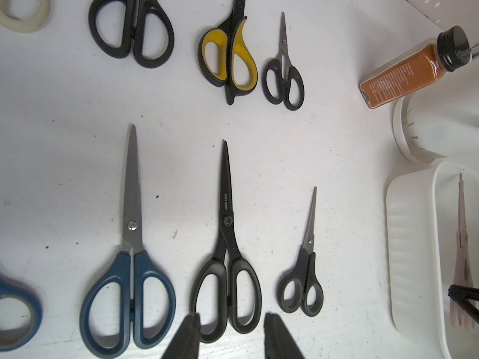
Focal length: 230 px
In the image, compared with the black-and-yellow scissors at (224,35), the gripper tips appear lower.
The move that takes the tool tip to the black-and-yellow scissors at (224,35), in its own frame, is 0.009 meters left, 0.122 meters up and 0.213 meters forward.
